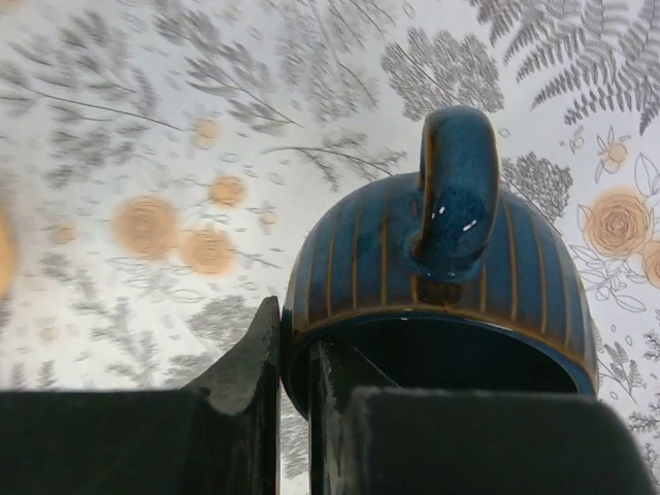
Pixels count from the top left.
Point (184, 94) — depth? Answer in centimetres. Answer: 25.9cm
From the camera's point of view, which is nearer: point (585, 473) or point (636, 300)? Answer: point (585, 473)
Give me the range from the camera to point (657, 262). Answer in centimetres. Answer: 28.7cm
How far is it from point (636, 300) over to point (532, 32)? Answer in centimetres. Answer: 17.6cm
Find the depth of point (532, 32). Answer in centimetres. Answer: 26.7cm
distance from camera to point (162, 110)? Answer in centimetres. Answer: 25.9cm
